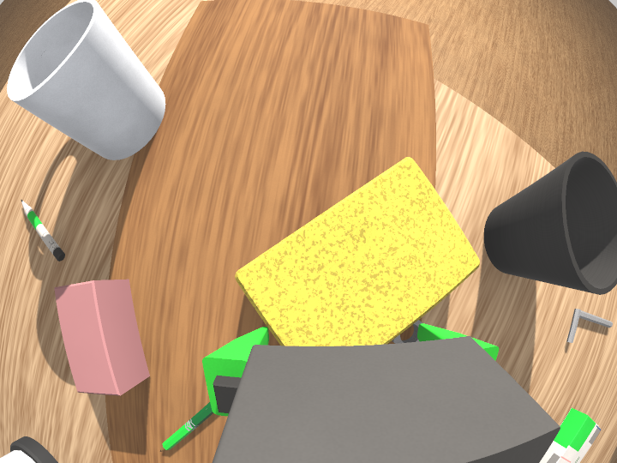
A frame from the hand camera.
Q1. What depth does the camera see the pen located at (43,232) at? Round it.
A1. 16 cm

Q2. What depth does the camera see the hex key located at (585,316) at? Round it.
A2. 16 cm

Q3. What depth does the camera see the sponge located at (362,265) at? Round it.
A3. 14 cm

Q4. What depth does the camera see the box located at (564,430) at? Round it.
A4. 14 cm

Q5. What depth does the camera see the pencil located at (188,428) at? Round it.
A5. 15 cm

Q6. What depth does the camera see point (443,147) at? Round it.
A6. 18 cm

